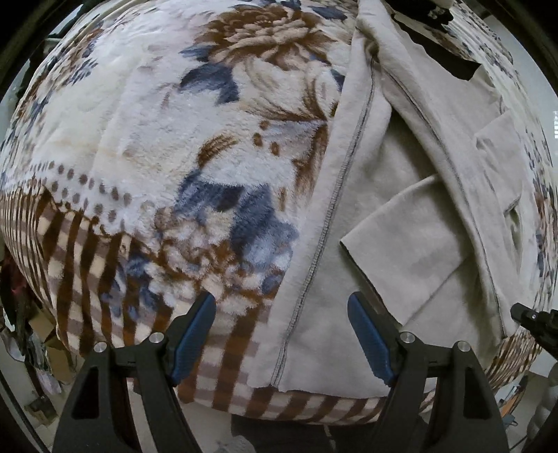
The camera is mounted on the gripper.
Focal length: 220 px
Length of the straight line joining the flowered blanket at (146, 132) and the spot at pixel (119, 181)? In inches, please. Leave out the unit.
3.6
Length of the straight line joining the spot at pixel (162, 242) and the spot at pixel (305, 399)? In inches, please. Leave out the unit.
13.9
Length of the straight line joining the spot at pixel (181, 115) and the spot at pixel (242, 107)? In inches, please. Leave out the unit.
4.0
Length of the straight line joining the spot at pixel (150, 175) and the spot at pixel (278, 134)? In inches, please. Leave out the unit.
7.9
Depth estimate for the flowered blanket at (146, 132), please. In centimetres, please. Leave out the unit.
27.2
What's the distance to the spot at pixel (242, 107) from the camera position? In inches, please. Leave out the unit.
11.1
